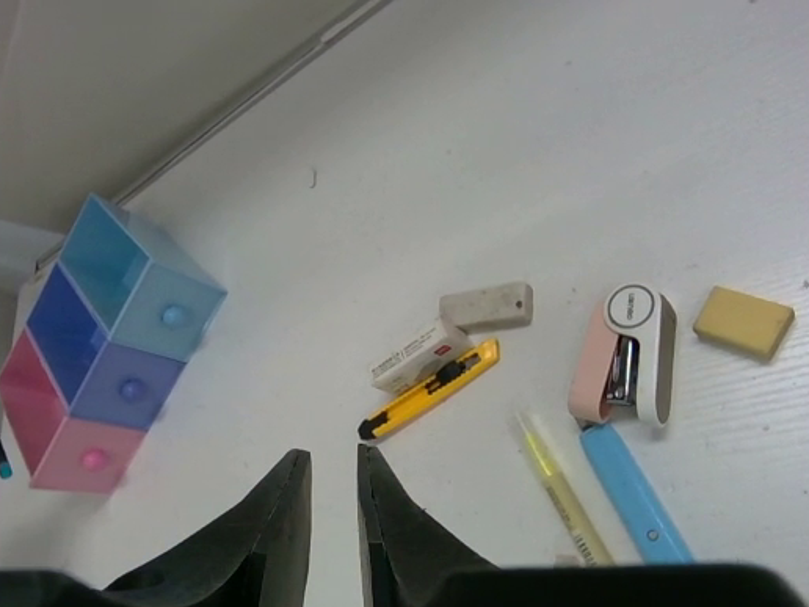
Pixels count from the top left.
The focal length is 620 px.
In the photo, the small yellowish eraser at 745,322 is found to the right of the gripper.
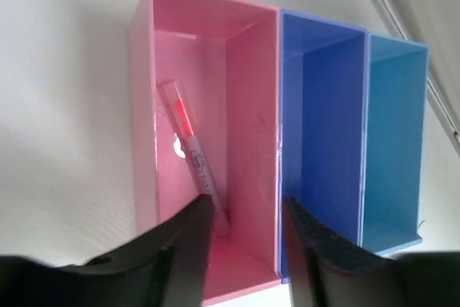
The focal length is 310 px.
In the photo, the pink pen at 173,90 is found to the left of the gripper.
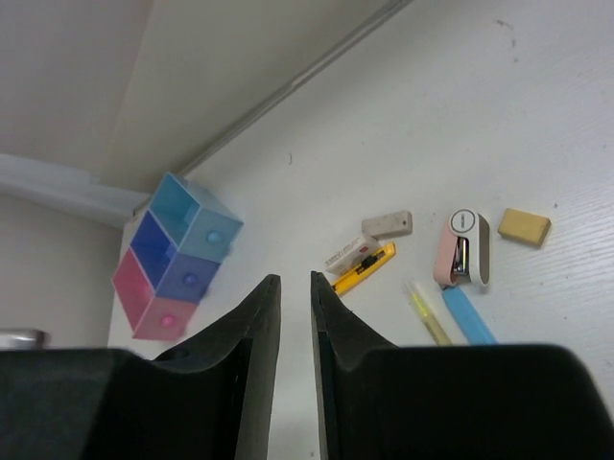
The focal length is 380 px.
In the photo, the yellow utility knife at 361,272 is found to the right of the gripper.
